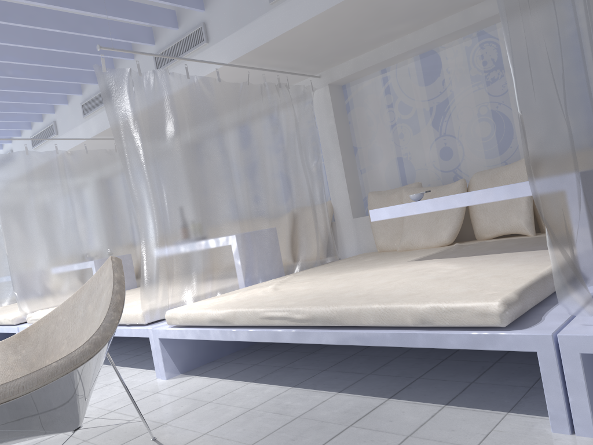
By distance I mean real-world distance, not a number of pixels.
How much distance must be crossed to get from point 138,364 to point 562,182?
9.46 feet

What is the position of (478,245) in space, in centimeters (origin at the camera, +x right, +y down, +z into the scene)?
(113, 15, 318)

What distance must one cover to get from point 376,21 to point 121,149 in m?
1.89

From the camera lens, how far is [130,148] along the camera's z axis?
3.07 metres

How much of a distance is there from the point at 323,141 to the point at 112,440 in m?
3.06

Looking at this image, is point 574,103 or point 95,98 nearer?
point 574,103

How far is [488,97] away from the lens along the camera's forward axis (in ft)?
12.3

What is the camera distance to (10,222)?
15.0ft

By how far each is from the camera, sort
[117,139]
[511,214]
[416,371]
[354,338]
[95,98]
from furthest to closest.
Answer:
[95,98] → [511,214] → [117,139] → [416,371] → [354,338]

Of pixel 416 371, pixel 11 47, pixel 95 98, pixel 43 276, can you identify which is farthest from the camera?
pixel 95 98

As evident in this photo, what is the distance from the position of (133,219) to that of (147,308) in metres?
2.60

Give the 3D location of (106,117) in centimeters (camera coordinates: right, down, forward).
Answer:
(-186, -102, 504)

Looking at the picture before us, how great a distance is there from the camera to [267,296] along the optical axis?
8.78 feet

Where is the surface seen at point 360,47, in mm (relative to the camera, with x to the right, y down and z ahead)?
(497, -1356, 3989)

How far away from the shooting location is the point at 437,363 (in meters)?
2.36

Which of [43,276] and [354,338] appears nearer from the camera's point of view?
[354,338]

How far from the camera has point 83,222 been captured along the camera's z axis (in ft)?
16.5

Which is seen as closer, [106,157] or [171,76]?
[171,76]

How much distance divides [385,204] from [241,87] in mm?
1442

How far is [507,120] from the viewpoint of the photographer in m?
3.67

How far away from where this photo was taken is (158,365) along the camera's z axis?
3.01 meters

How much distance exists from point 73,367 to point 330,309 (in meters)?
0.98

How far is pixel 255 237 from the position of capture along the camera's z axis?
3744mm
